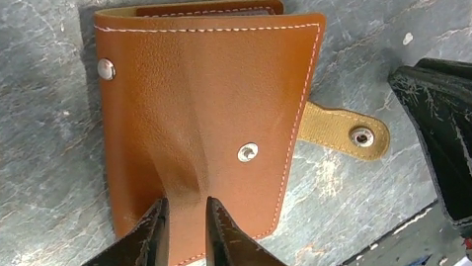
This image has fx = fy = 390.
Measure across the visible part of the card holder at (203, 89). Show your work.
Real span: about 10.0 cm
Edge pixels: (234, 0), (254, 235)
Span in pixels = sqrt((254 - 234)^2 + (235 - 0)^2) = 236 px
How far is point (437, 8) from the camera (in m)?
0.198
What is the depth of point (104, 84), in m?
0.121
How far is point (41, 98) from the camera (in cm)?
12.3
